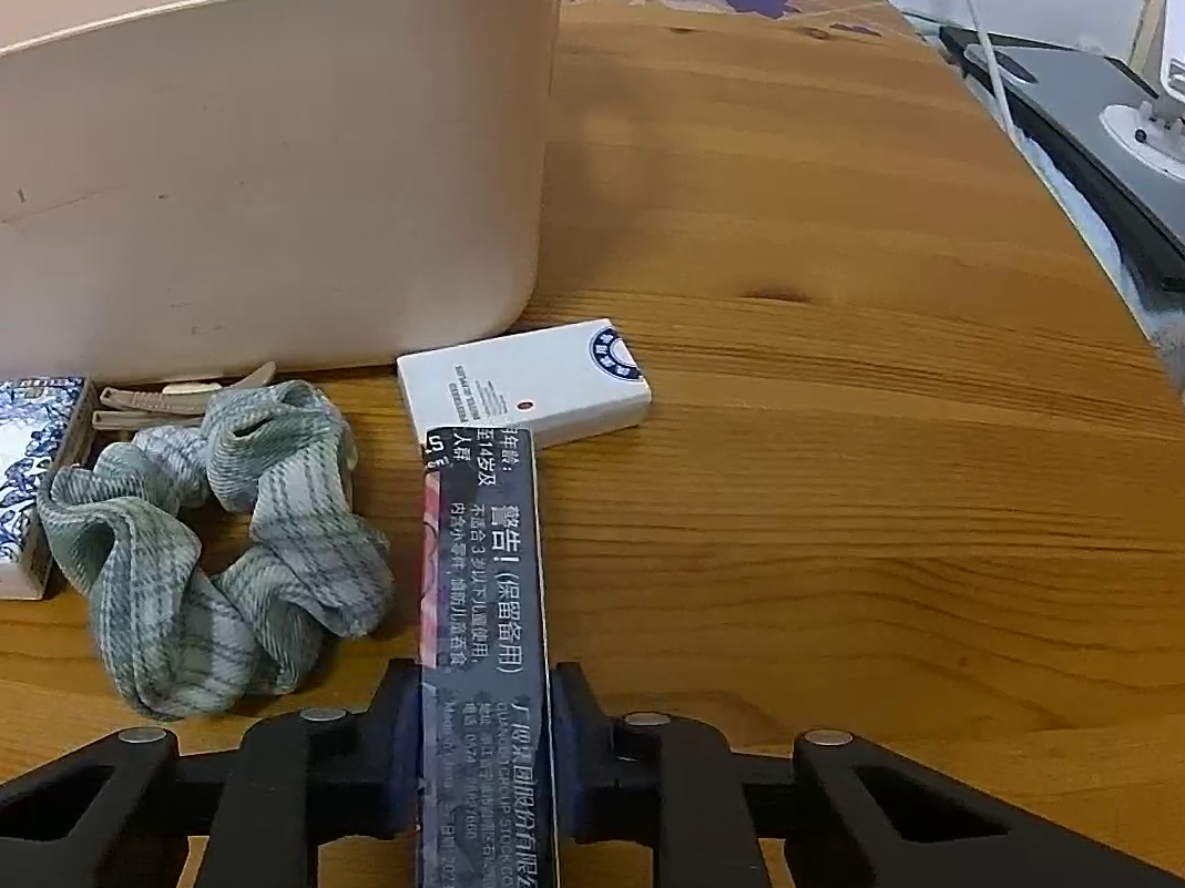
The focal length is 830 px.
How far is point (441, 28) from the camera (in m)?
0.14
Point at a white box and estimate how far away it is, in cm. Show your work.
Pixel: (570, 381)
Opposite edges: (409, 413), (640, 369)
Size in the image = sqrt((640 - 409)**2 + (413 - 369)**2) = 235 px
Physical size ~ 6.0 cm
Distance from the camera = focal length * physical size / size in the image = 830 * 6.0 / 235 = 21.2 cm
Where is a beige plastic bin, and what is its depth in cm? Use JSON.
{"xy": [218, 121], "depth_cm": 15.0}
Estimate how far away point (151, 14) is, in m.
0.13
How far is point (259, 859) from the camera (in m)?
0.07
